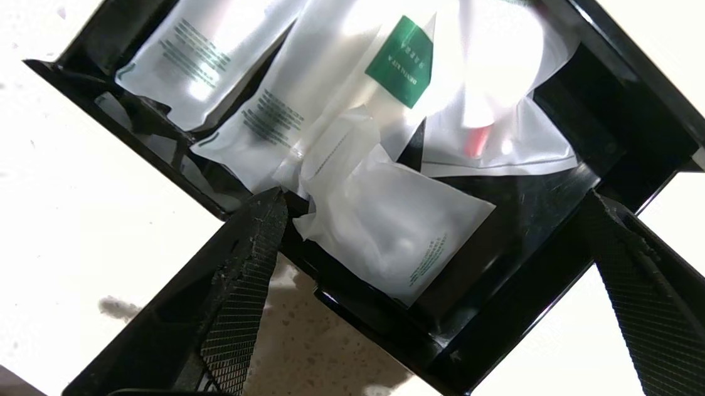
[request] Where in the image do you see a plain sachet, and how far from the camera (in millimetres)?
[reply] (388, 232), 177 mm
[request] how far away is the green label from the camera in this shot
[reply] The camera is 173 mm from the green label.
